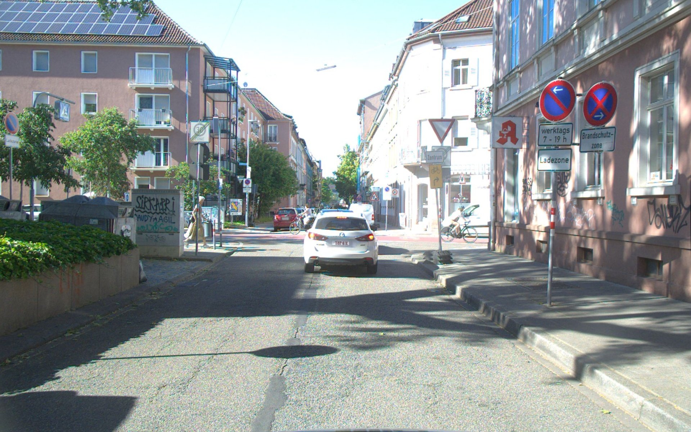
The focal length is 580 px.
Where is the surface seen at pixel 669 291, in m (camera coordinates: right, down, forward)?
(4.93, 1.17, 9.01)

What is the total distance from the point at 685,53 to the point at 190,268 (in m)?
11.7

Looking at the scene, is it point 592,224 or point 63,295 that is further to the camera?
point 592,224

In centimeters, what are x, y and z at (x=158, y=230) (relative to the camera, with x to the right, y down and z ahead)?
(-560, 49, 1689)

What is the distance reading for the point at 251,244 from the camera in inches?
911

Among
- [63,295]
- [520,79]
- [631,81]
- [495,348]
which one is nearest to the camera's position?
[495,348]

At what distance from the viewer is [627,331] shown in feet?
22.1

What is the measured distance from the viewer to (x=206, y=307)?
30.5ft

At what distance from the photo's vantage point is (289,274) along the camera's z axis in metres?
14.0

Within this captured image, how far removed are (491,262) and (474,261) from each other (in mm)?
898

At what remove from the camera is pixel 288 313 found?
8775mm

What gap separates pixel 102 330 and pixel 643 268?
862cm

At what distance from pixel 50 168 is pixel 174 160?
741 inches

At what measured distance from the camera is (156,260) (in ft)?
53.5

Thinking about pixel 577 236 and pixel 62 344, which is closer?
pixel 62 344

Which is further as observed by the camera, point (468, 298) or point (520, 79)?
point (520, 79)

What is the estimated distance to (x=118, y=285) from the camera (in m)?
10.4

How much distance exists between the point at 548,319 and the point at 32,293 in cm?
676

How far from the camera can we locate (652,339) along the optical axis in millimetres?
6297

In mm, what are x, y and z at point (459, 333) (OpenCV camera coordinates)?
(1431, 1515, 7656)

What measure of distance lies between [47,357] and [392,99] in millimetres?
49131

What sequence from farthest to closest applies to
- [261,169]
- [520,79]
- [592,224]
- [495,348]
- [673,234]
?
[261,169] > [520,79] > [592,224] > [673,234] > [495,348]

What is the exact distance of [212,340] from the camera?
22.7 ft
